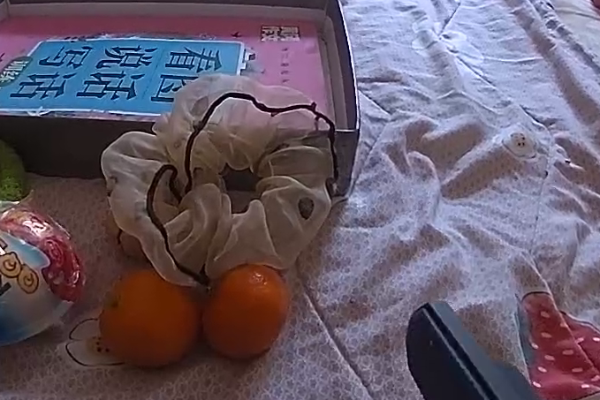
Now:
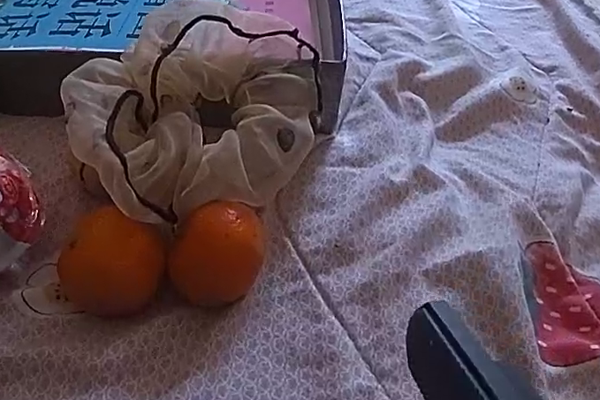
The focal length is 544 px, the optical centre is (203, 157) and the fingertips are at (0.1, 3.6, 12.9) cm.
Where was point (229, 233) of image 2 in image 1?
[256, 294]
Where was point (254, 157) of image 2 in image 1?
[277, 224]
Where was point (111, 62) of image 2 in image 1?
[145, 135]
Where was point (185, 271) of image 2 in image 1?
[216, 327]
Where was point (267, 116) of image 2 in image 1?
[289, 188]
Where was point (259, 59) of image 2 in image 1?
[280, 131]
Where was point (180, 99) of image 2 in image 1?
[210, 170]
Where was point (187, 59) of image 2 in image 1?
[216, 133]
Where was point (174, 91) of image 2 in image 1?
[205, 163]
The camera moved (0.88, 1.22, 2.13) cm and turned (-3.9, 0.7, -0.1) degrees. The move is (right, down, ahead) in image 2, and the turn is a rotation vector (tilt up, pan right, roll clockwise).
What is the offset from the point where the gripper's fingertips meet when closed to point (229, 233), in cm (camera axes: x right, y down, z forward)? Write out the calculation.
In image 1: (256, 294)
Lens distortion: too large to triangulate
Depth by eye ≈ 17.9 cm
Right of the camera = (x - centre x) * depth / focal length = (229 - 203) * 17.9 / 544 = 0.9 cm
Down from the camera = (y - centre y) * depth / focal length = (233 - 157) * 17.9 / 544 = 2.5 cm
From the fingertips = (right, down, depth) - fingertips = (0.9, 2.5, 17.9) - (0.1, 3.6, 12.9) = (0.8, -1.1, 5.0) cm
Between the fingers? no
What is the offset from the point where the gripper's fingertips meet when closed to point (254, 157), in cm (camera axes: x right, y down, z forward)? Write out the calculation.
In image 1: (277, 224)
Lens distortion: small
Without the rotation = (277, 224) rotated by (3.9, -0.7, 0.1) degrees = (270, 187)
Parallax in y = 187 - 157 = 30 px
Pixels from centre = 187 - 157 = 30 px
Depth = (focal length * move down - pixels from centre * move ahead) / parallax = (544 * 1.22 - 30 * 2.13) / 30 = (663.68 - 63.9) / 30 = 599.78 / 30 = 20.0 cm
Right of the camera = (x - centre x) * depth / focal length = (254 - 203) * 20.0 / 544 = 1.9 cm
Down from the camera = (y - centre y) * depth / focal length = (157 - 157) * 20.0 / 544 = 0.0 cm
From the fingertips = (right, down, depth) - fingertips = (1.9, 0.0, 20.0) - (0.1, 3.6, 12.9) = (1.8, -3.6, 7.1) cm
Between the fingers? no
